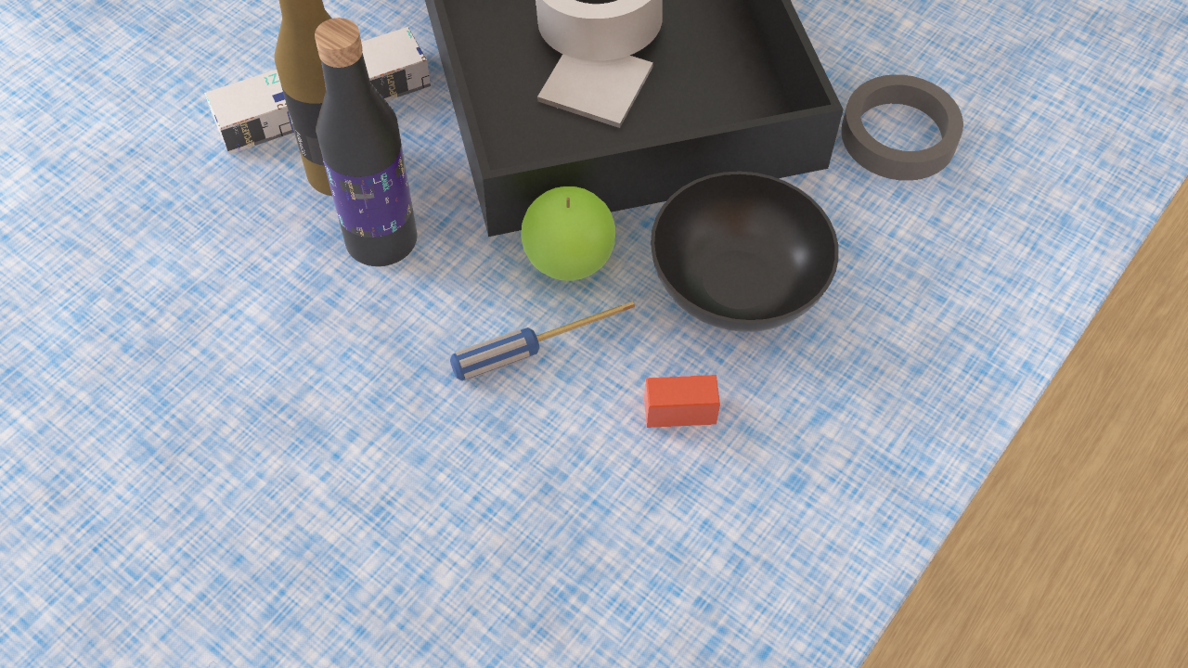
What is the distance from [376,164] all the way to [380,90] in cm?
20.7

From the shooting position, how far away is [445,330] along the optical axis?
1.02m

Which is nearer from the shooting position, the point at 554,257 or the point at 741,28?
the point at 554,257

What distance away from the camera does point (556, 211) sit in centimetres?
99.5

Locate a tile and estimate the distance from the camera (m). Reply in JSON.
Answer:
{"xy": [596, 87], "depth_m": 1.145}

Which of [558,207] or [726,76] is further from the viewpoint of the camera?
[726,76]

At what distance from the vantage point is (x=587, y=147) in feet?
3.66

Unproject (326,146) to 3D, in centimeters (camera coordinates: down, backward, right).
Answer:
(-13.7, -93.5, -19.5)

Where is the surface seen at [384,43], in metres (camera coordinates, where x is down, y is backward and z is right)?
(-0.258, -1.136, -0.185)

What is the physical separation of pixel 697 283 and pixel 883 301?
0.494 ft

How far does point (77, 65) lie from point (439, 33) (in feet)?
1.10

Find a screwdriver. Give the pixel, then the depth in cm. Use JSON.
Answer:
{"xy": [513, 347], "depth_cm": 98.3}

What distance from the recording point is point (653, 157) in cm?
103.5

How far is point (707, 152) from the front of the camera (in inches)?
41.24

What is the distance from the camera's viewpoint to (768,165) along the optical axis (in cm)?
108.4

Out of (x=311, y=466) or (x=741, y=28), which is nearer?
(x=311, y=466)

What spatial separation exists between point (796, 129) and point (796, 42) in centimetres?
9.4

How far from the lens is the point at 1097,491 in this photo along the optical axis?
5.432 feet

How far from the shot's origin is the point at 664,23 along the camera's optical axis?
119.7 cm
